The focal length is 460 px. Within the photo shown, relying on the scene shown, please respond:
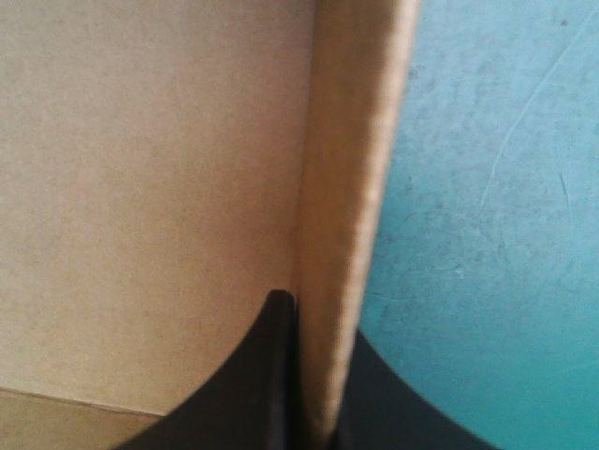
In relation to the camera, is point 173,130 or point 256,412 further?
point 173,130

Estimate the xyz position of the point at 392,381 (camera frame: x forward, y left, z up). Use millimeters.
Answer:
(79, -16, -30)

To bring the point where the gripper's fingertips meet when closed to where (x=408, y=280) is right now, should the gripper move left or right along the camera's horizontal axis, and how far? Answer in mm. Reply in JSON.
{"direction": "right", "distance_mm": 40}

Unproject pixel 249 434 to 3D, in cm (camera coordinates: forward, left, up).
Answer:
(6.1, 0.6, -3.0)

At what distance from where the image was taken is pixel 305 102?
158 millimetres

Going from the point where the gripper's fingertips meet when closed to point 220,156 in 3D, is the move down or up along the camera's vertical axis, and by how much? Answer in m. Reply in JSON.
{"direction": "up", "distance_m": 0.049}

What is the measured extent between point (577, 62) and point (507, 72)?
0.89 inches

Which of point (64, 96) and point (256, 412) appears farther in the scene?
point (64, 96)

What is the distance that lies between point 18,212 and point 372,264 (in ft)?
0.43

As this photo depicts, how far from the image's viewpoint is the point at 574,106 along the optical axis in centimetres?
15.9

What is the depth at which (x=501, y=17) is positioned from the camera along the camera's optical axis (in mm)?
154

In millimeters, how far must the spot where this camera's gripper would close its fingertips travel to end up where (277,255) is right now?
51

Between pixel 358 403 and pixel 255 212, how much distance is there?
4.06 inches

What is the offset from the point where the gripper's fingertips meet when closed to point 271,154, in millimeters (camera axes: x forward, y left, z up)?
(40, 11, 49)

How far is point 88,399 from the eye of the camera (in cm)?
19.0

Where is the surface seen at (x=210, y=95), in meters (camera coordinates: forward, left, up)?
(0.159, 0.030, 0.037)

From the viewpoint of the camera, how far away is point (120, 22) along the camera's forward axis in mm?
156

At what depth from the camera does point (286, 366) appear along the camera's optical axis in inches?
3.43

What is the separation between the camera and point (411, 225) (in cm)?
17.0

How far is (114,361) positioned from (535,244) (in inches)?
6.55

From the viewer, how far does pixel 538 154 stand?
0.534 feet

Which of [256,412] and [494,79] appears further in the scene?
[494,79]

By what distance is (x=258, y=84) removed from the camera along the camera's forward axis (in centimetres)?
15.8
